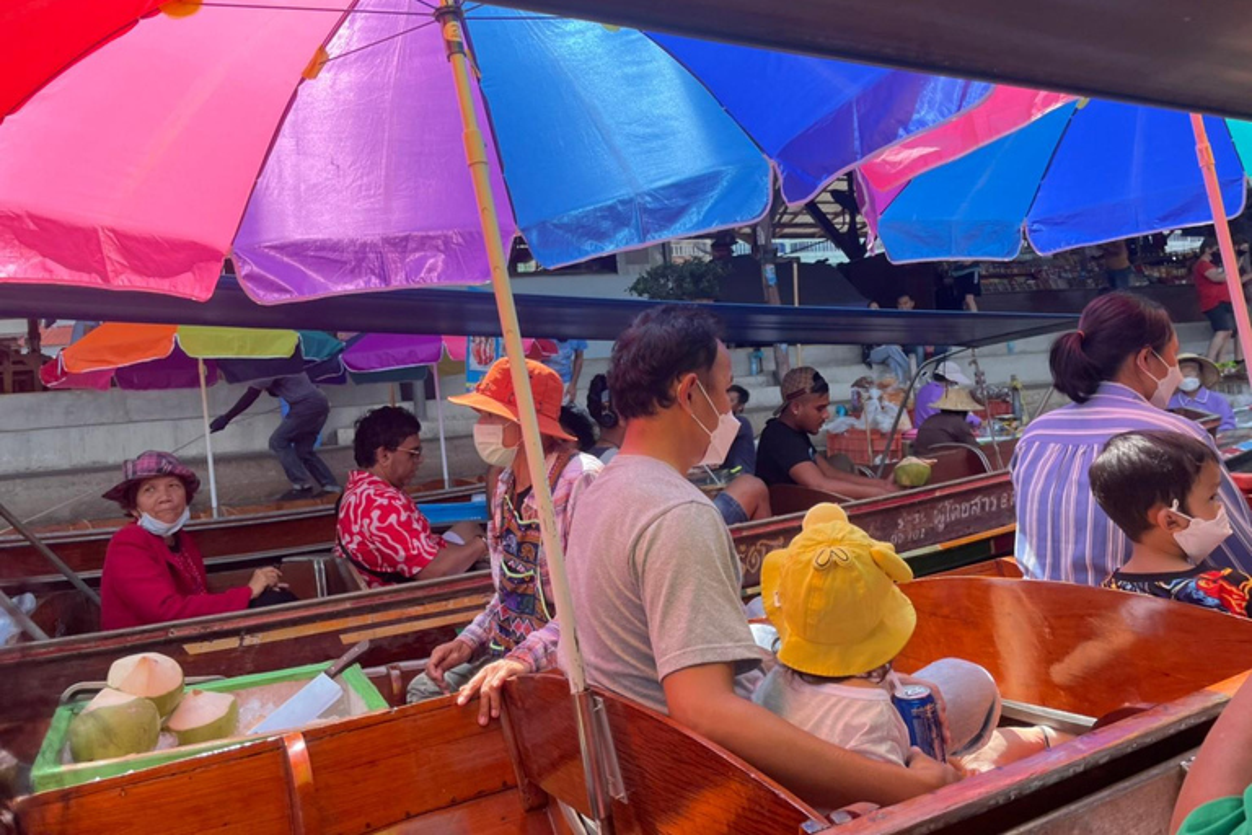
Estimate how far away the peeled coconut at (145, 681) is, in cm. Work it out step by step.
Edges: (114, 661), (181, 698)
Physical span ≈ 23.0 cm
Span in the image = √((181 - 114)² + (698 - 661)²) = 77 px
Focal length ≈ 890 px
Distance = focal length · physical span / span in the image = 890 · 23.0 / 77 = 265.8 cm
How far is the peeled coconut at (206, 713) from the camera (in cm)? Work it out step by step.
Edges: (166, 722), (238, 721)
Physical span ≈ 22.4 cm
Span in the image = √((238 - 166)² + (722 - 721)²) = 72 px
Distance = focal length · physical span / span in the image = 890 · 22.4 / 72 = 276.9 cm
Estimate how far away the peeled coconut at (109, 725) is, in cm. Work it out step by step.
Edges: (69, 726), (161, 726)
Physical span ≈ 26.0 cm
Span in the image = 161 - 69 = 92 px
Distance = focal length · physical span / span in the image = 890 · 26.0 / 92 = 251.5 cm
